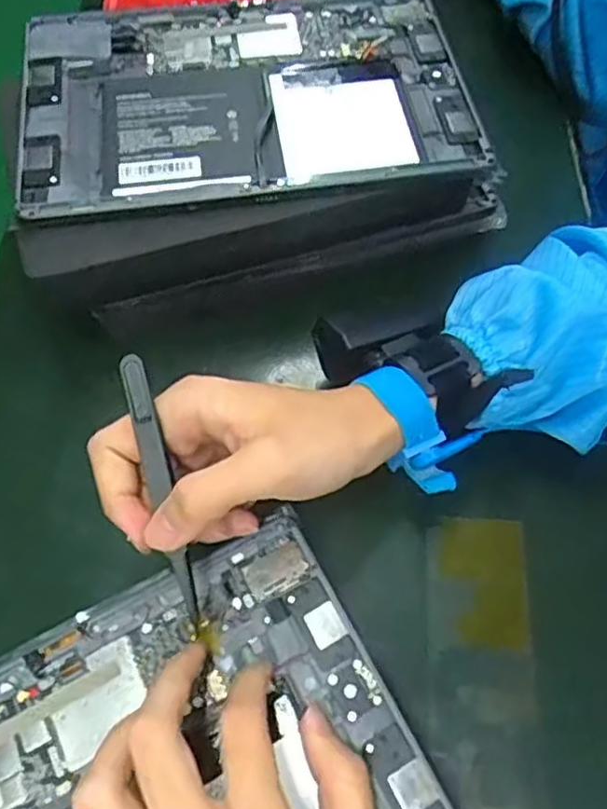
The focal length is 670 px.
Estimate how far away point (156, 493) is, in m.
0.265
